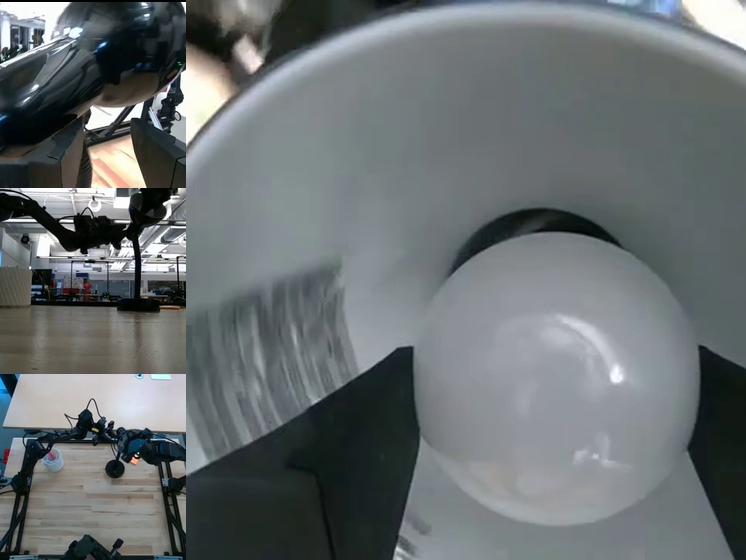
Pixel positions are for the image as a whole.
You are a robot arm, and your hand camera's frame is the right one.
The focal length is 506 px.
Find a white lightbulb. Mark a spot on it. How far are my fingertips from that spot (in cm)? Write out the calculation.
Where the fingertips would meet: pixel (553, 366), depth ≈ 10.9 cm
White lightbulb: pixel (555, 374), depth ≈ 8.3 cm
Forward = object depth − fingertip depth = 8.3 − 10.9 = -2.6 cm
Right of the fingertips ≈ -0.2 cm
Down from the fingertips ≈ -0.3 cm
Distance = √(forward² + right² + down²) = √((-2.6)² + (-0.2)² + (-0.3)²) = 2.6 cm
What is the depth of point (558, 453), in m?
0.084
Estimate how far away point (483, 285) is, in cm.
8.9
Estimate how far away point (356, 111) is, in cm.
9.4
